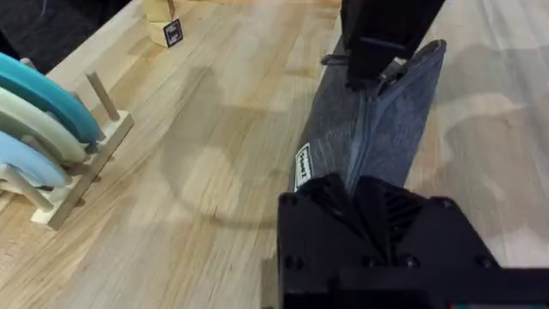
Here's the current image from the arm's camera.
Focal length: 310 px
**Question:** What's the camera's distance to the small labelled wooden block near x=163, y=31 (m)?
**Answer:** About 0.392 m

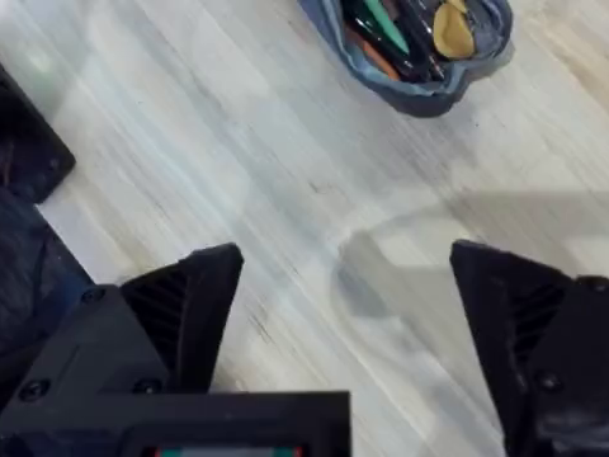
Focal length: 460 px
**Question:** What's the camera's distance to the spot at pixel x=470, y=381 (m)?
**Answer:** About 0.381 m

